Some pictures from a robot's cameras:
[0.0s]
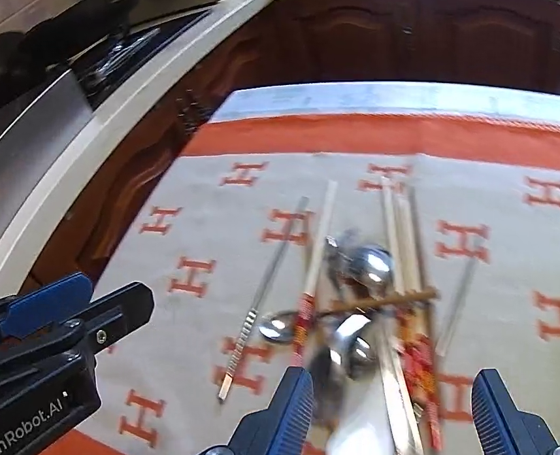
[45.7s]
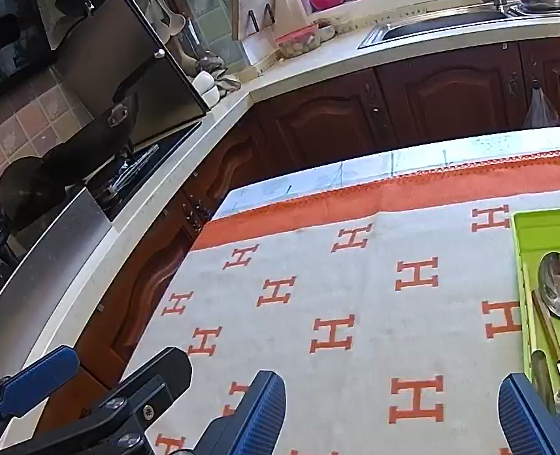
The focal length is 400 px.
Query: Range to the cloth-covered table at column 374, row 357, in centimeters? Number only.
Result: 34.5
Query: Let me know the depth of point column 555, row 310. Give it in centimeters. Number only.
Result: 27.7
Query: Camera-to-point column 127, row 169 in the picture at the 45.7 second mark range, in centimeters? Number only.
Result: 89.1
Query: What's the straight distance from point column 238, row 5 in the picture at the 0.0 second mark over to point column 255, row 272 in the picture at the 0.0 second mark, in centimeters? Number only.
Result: 60.8
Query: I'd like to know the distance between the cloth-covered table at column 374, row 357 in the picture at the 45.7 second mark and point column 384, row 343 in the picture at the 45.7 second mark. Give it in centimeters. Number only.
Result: 1.7
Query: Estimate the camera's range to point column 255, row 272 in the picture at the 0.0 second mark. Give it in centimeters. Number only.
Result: 37.1
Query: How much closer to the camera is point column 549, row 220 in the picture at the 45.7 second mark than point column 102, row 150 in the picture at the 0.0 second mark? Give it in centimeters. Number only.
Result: 17.0
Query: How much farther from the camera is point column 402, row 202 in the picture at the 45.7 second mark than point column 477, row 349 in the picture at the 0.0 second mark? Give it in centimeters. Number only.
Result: 24.0
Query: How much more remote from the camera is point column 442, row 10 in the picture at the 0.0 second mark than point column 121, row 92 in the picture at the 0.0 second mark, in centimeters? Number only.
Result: 20.3
